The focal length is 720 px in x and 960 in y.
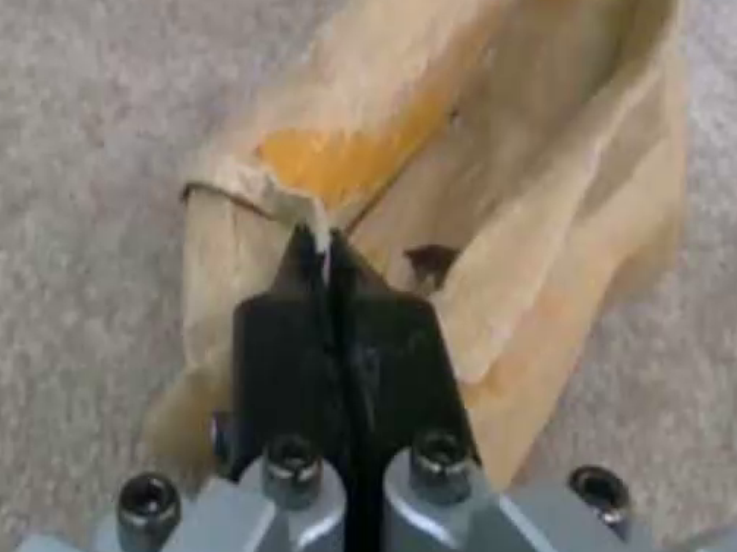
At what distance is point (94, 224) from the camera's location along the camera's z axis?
0.195m

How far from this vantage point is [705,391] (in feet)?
0.815

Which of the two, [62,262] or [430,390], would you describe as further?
[62,262]

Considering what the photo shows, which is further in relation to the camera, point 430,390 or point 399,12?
point 399,12

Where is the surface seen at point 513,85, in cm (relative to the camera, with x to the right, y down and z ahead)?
(3.6, -3.7, 19.2)

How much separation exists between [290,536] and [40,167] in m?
0.146

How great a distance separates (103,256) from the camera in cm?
19.1

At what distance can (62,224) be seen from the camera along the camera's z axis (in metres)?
0.191

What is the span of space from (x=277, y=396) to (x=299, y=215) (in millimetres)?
46

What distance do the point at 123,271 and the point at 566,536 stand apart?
144mm

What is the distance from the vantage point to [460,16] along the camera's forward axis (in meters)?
0.183

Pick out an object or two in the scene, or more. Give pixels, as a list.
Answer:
- crumpled brown paper bag [488, 177]

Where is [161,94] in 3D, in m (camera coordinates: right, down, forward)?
(-0.067, -0.044, 0.223)

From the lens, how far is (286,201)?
0.147 m

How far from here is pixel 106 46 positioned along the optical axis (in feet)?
0.736

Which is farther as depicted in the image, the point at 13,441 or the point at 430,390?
the point at 13,441

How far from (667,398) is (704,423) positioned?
0.013 m

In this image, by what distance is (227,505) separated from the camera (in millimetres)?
82
